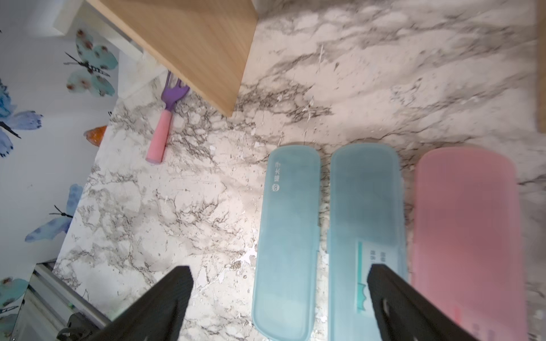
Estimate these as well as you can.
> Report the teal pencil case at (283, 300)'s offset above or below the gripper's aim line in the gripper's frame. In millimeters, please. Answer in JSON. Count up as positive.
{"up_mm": -154}
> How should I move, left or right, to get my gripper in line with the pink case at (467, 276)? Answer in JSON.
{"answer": "right"}
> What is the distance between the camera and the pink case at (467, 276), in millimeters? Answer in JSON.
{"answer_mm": 170}
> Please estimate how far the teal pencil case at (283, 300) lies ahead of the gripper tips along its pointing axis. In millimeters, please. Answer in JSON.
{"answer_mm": 82}
